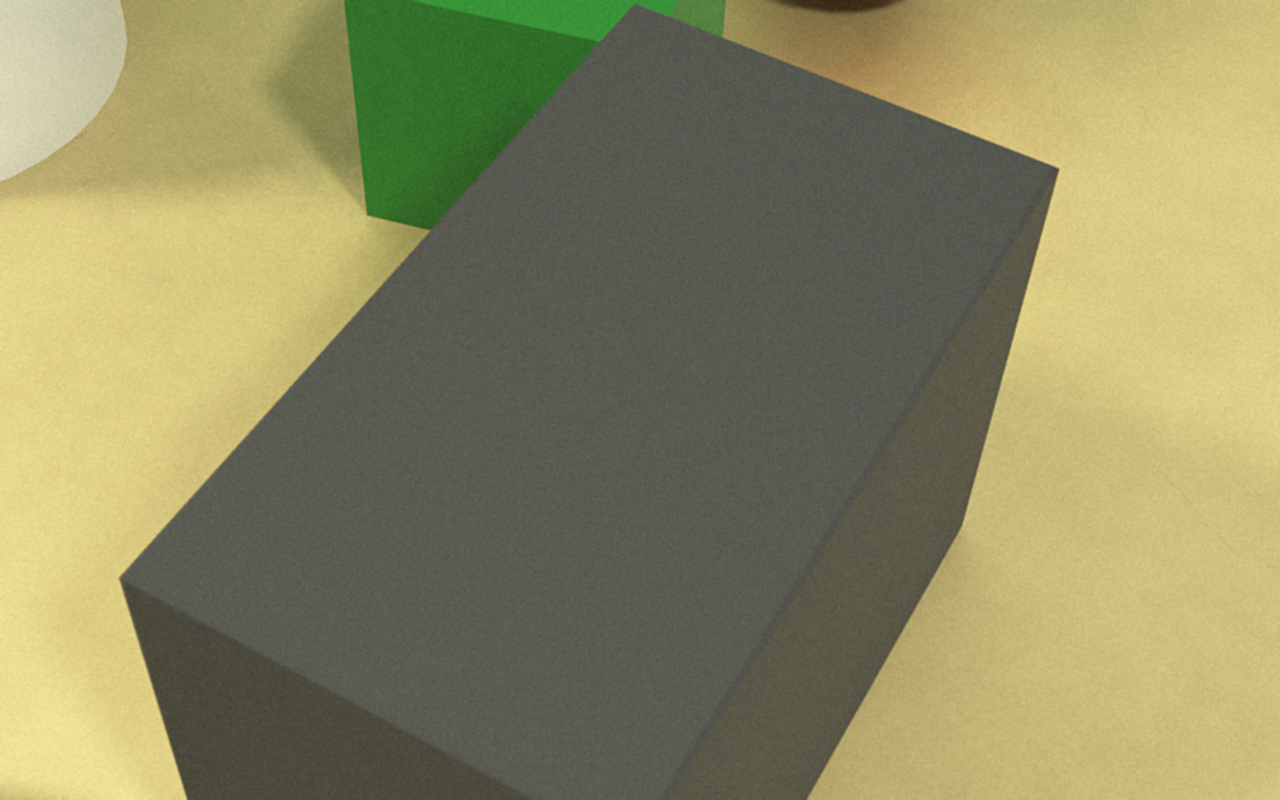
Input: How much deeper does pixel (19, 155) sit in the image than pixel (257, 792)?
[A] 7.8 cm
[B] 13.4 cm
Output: B
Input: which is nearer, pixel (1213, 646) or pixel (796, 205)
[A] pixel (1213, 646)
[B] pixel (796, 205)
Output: B
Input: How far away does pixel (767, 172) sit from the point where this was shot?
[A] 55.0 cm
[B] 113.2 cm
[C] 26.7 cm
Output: C
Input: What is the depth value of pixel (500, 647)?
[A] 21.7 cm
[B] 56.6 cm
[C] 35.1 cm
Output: A
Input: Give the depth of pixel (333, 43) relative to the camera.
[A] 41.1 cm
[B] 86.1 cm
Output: A
